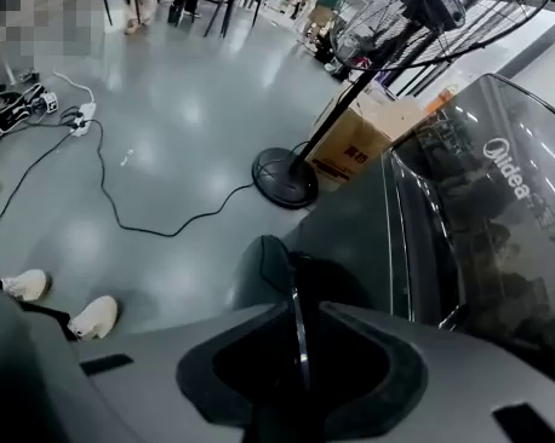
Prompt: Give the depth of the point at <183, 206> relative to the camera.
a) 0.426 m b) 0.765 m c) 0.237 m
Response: b)

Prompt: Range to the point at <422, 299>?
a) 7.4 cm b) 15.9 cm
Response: a)

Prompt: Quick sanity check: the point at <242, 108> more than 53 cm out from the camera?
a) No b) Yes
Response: b)

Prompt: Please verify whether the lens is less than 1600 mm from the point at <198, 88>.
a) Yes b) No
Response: a)

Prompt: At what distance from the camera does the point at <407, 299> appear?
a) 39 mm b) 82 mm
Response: b)

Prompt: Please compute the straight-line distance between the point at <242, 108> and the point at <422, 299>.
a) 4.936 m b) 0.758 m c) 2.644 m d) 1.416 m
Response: d)

